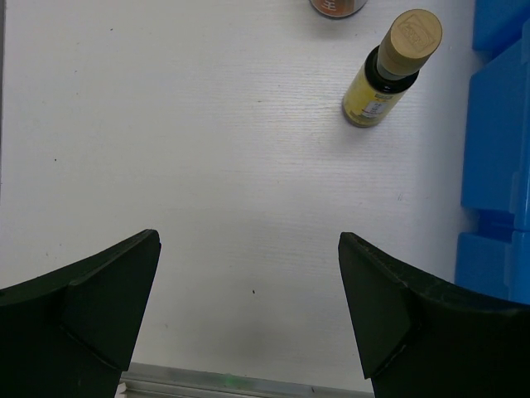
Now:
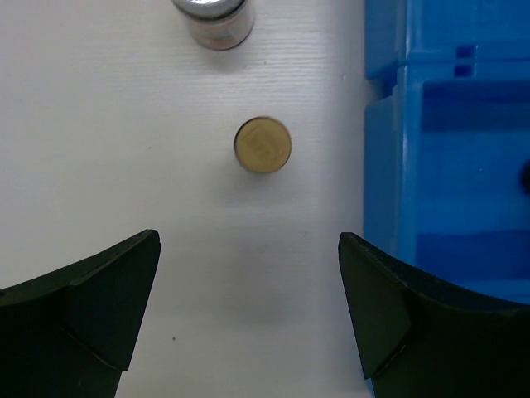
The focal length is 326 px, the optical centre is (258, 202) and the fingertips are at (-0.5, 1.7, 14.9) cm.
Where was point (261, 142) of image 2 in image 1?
[415, 30]
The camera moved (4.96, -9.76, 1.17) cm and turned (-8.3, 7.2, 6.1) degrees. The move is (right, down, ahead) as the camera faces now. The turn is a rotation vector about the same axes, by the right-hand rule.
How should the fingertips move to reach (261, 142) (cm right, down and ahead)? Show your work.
In image 1: (415, 30)
Lens distortion: small
With the camera's turn undone = (415, 30) rotated by (8.3, -7.2, -6.1) degrees = (357, -40)
Disparity in y = -40 - 142 = -182 px
Pixels from centre = -40 - 202 = -242 px
Depth = (focal length · move down - pixels from centre · move ahead) / disparity = (326 · (-9.76) - (-242) · 1.17) / (-182) = (-3181.76 - (-283.14)) / (-182) = -2898.62 / (-182) = 15.9 cm
Right of the camera = (x - centre x) · depth / focal length = (261 - 258) · 15.9 / 326 = 0.1 cm
Down from the camera = (y - centre y) · depth / focal length = (142 - 202) · 15.9 / 326 = -2.9 cm
From the fingertips = (right, down, depth) - fingertips = (0.1, -2.9, 15.9) - (-0.5, 1.7, 14.9) = (0.6, -4.6, 1.0) cm
If I closed now, would that point be between the fingertips? no
